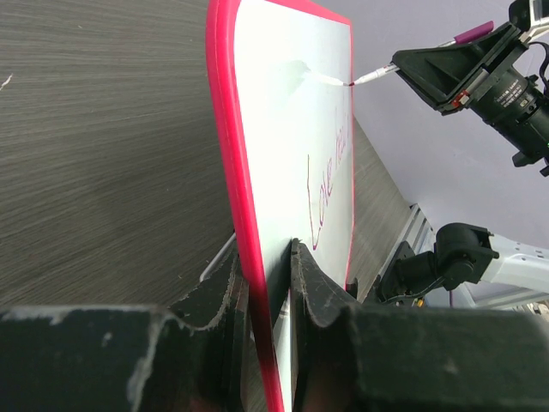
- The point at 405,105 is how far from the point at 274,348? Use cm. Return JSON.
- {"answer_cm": 77.6}
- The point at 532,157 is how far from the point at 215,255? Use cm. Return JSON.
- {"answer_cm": 38.5}
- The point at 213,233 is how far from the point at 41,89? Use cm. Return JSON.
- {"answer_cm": 18.7}
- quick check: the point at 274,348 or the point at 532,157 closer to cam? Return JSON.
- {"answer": "point at 274,348"}
